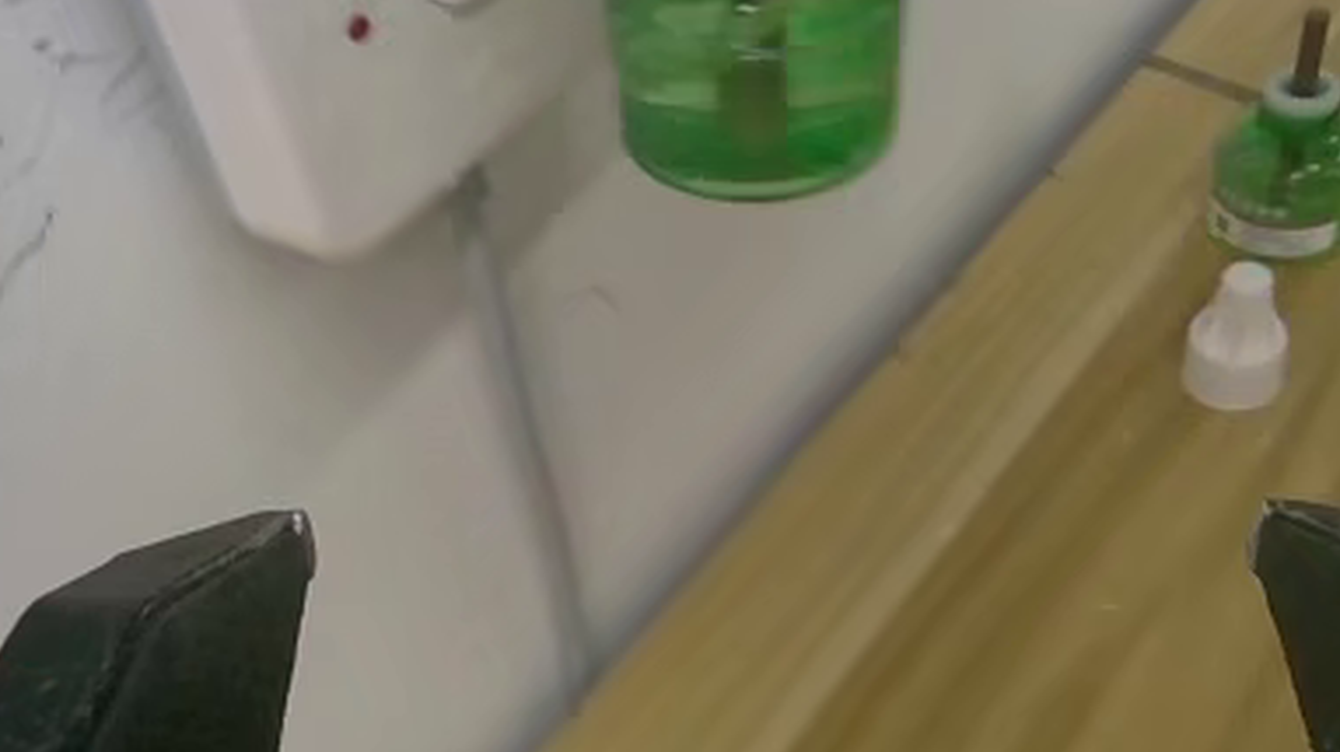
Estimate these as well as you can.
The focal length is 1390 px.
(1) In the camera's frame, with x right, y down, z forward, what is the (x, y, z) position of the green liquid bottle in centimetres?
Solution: [1.2, -4.7, 18.6]
